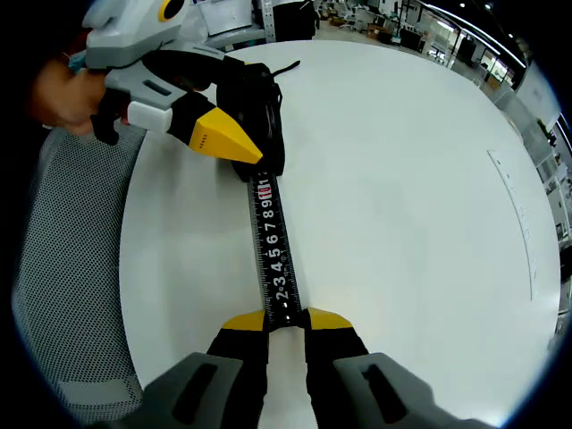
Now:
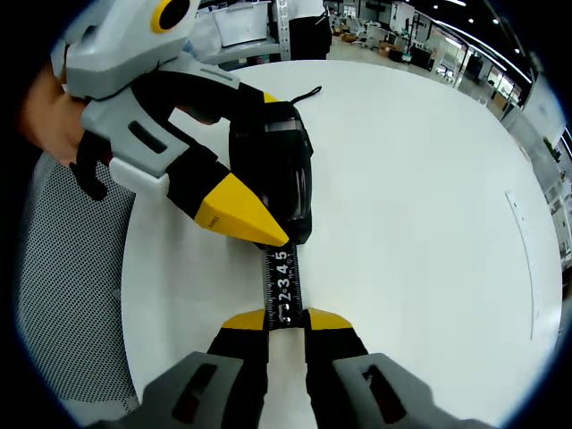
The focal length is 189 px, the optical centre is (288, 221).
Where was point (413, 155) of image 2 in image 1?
[386, 112]
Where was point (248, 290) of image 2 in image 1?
[233, 220]
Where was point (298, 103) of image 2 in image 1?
[278, 75]
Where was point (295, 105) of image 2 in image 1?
[277, 77]
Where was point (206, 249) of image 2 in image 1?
[198, 192]
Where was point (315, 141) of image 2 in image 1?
[294, 103]
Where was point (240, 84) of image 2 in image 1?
[225, 56]
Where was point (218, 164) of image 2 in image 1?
[208, 102]
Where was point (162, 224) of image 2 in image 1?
[159, 180]
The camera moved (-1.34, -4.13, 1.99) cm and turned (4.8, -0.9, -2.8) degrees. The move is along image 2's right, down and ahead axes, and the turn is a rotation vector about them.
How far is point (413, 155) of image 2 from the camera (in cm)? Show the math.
Same point in image 1: (386, 112)
Lens distortion: too large to triangulate
Estimated depth ≈ 18.4 cm
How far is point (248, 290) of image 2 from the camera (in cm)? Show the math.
Same point in image 1: (233, 220)
Lens distortion: small
Corrected for the turn = (233, 220) rotated by (-4.8, 0.9, 2.8) degrees = (236, 233)
Disparity in y = 233 - 290 = -57 px
Pixels from centre = 233 - 221 = 12 px
Depth = (focal length · move down - pixels from centre · move ahead) / disparity = (189 · (-4.13) - 12 · 1.99) / (-57) = (-780.57 - 23.88) / (-57) = -804.45 / (-57) = 14.1 cm
